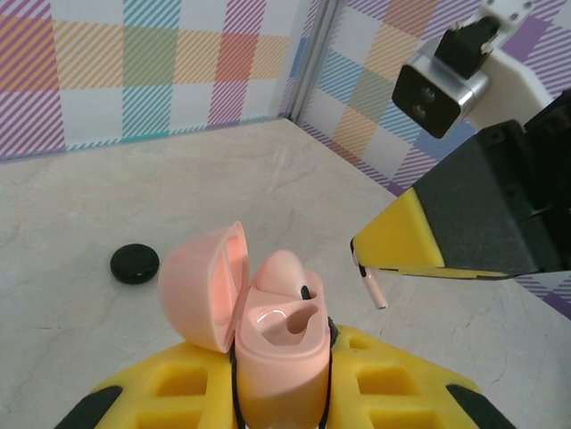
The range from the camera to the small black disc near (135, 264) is 14.3 inches.
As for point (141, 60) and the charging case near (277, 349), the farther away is point (141, 60).
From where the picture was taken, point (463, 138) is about 25.5 inches away.
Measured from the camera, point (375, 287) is 6.5 inches away.
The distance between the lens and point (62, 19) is 16.8 inches.
